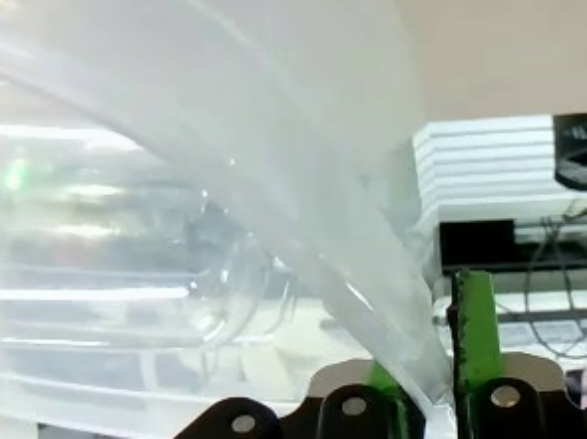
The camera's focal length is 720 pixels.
Let me know the depth of the spot at (223, 432). In m, please.
0.110 m
In this picture, how far from the camera is the spot at (516, 112) (m)?
0.404 m
which is nearer, the spot at (468, 14) or the spot at (458, 155)
The spot at (468, 14)
nearer the camera? the spot at (576, 273) or the spot at (550, 6)
The spot at (550, 6)
Depth to the spot at (492, 64), please. In m, please.
0.363 m
